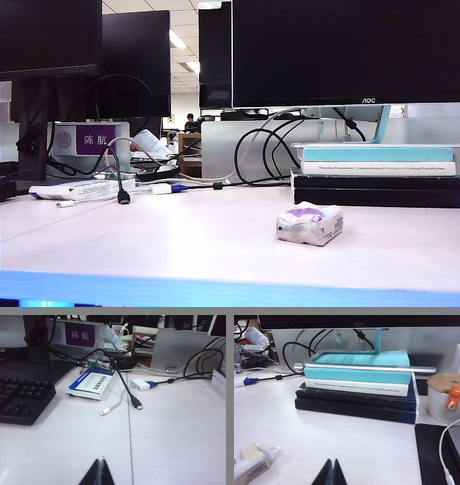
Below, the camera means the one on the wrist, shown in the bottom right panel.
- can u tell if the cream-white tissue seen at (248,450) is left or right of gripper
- left
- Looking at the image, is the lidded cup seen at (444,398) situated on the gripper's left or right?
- right
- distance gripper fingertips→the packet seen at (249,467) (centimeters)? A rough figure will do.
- 21 cm
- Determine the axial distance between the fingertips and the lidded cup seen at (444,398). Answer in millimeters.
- 206 mm
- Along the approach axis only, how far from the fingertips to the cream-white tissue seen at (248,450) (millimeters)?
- 113 mm
